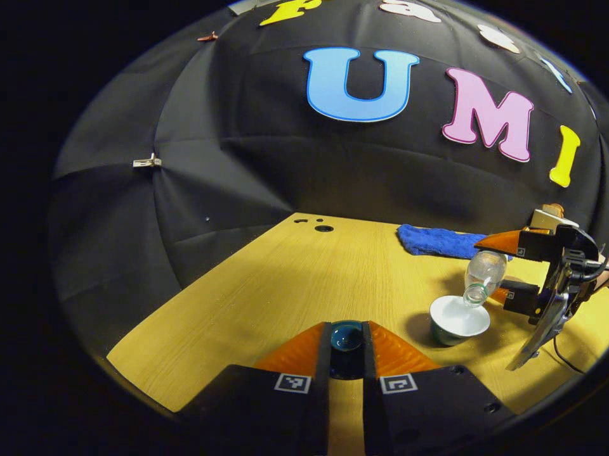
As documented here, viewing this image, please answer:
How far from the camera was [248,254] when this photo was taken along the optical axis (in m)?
0.419

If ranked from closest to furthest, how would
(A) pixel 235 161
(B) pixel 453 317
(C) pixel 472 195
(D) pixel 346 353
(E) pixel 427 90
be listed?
(D) pixel 346 353, (B) pixel 453 317, (E) pixel 427 90, (C) pixel 472 195, (A) pixel 235 161

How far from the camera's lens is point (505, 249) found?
0.515 feet

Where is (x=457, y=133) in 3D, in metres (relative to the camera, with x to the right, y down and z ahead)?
(0.423, -0.322, 0.393)

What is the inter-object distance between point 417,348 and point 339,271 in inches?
8.34

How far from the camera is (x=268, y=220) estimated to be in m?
0.713

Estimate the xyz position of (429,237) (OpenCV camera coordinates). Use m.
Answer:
(0.336, 0.028, 0.467)

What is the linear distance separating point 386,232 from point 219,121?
2.275 ft

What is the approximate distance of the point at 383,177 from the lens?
1.793 ft

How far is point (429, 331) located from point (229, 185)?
0.692 meters

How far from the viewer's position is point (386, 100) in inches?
16.28

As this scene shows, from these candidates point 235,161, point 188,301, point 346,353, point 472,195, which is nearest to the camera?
point 346,353

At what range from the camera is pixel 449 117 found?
38.0cm

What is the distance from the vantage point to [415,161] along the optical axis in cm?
48.8

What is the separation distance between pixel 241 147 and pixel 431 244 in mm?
663

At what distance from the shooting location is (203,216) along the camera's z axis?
62.3 cm

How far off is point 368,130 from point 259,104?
1.166 ft

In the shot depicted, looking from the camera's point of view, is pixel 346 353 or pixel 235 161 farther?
pixel 235 161

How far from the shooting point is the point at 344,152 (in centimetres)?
54.2

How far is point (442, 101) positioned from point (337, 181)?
1.456 feet

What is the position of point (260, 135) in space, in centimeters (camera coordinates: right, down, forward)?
(-15.4, -33.1, 57.4)

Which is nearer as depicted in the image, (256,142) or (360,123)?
(360,123)

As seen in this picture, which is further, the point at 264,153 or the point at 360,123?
the point at 264,153
